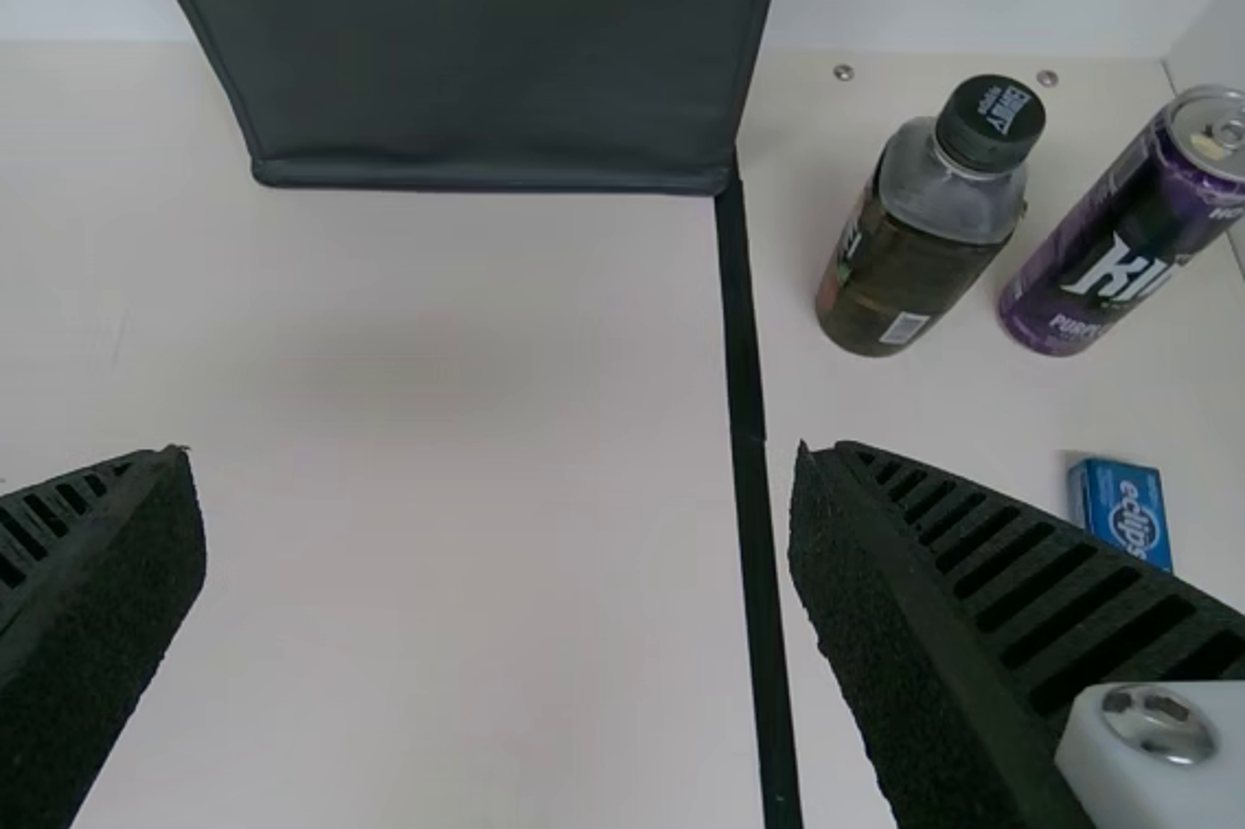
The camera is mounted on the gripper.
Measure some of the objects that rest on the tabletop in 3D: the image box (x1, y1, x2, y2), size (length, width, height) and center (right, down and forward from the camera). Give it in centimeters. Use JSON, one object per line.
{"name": "plastic bottle", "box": [815, 75, 1046, 355], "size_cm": [6.4, 5.3, 16.7], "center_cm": [14.3, -8.5, 43.9]}

